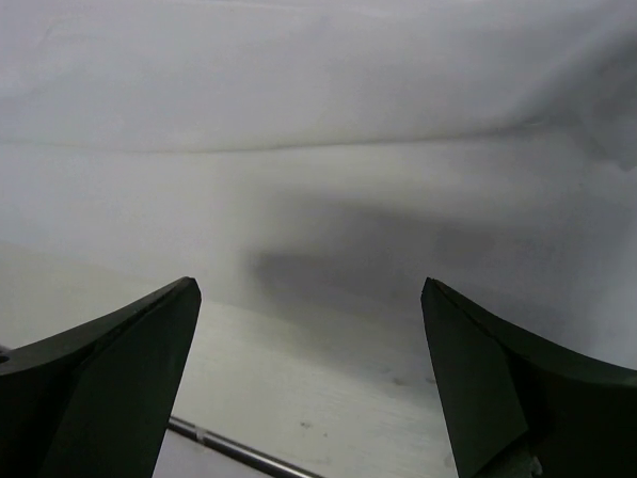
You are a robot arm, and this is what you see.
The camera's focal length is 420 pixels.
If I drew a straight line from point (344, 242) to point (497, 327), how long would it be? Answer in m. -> about 0.078m
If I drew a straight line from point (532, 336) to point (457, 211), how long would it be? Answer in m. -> about 0.059m
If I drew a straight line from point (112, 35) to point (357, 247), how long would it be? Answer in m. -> about 0.125m
